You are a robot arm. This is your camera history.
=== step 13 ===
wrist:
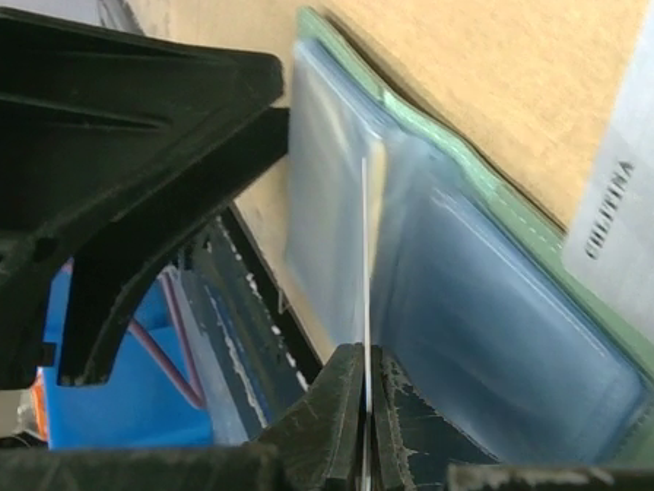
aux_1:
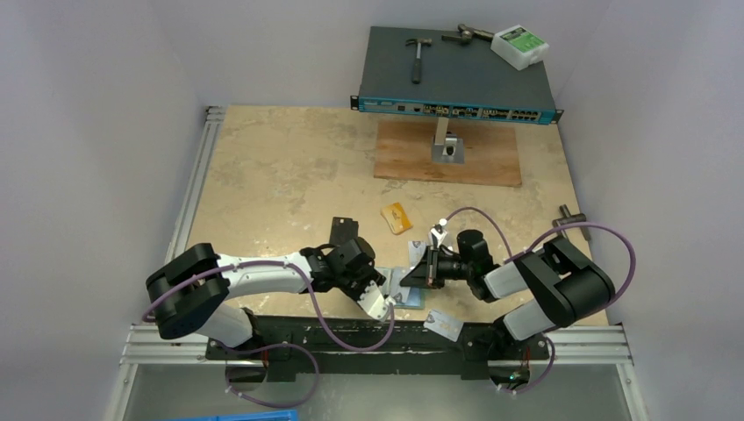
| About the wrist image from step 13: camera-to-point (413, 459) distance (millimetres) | 78 |
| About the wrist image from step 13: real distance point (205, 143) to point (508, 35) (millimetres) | 94 |
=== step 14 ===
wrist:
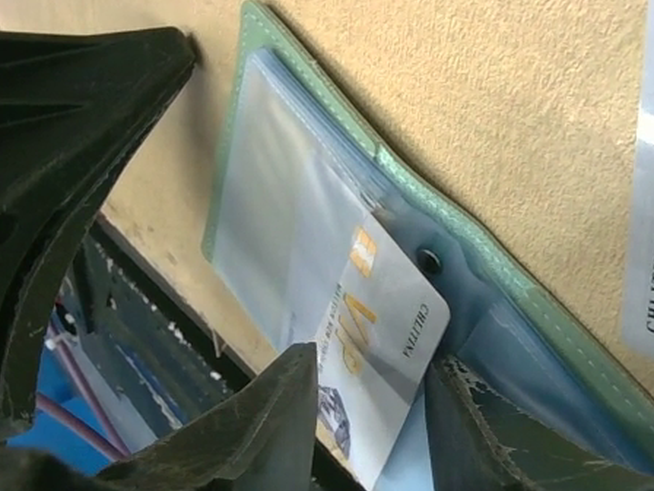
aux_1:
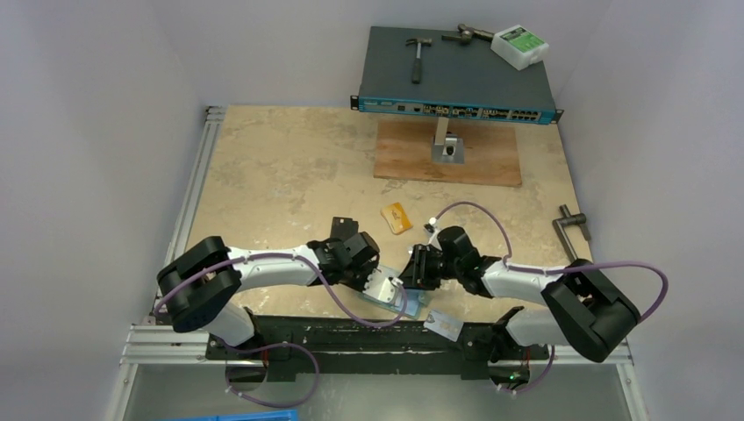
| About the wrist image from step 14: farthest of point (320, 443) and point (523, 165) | point (320, 443) |
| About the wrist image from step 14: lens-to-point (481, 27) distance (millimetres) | 113 |
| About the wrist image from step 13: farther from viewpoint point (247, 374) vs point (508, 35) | point (247, 374) |
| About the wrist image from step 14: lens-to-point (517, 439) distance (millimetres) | 85 |
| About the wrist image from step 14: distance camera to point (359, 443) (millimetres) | 175 |
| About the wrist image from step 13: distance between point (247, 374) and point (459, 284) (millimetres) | 237 |
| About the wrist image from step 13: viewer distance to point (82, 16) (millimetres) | 703 |
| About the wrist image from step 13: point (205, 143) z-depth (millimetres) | 182 |
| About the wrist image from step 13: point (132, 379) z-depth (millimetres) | 534 |
